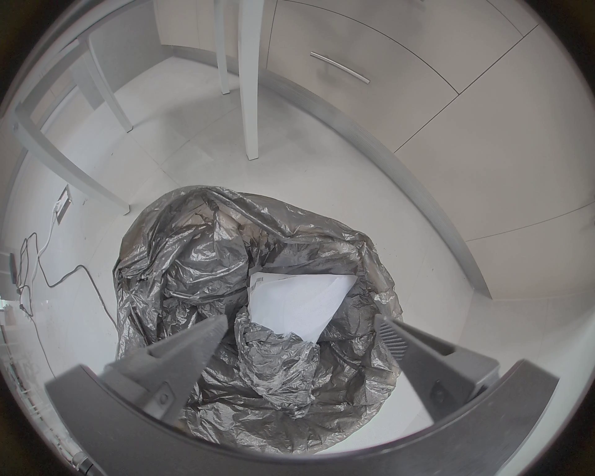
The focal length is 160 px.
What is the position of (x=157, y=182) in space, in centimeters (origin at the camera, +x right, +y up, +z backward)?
(-36.0, 14.3, -32.5)

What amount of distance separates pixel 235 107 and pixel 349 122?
0.370m

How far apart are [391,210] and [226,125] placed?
572 mm

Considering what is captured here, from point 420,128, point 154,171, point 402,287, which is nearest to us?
point 420,128

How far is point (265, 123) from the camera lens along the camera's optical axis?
428 mm

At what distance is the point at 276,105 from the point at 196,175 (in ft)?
1.191

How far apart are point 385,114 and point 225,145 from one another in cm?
41.5

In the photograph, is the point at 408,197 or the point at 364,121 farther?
the point at 408,197

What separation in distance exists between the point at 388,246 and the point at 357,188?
193 mm

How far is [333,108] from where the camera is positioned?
370mm

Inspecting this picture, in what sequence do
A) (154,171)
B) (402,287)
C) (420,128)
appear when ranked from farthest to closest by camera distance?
(402,287), (154,171), (420,128)

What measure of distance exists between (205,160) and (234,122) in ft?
0.532

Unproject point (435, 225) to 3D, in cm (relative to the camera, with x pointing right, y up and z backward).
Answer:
(50.4, 4.5, -46.8)

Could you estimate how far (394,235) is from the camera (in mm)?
445

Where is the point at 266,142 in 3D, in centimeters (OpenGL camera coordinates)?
(-8.6, 27.2, -41.3)

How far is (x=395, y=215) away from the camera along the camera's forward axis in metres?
0.461

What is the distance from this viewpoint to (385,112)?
0.283 m

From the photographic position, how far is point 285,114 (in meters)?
0.453

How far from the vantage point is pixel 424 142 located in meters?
0.272

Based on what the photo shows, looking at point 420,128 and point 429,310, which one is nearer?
point 420,128

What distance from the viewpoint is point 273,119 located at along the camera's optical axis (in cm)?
43.8

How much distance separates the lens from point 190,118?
14.88 inches

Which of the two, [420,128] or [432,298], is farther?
[432,298]
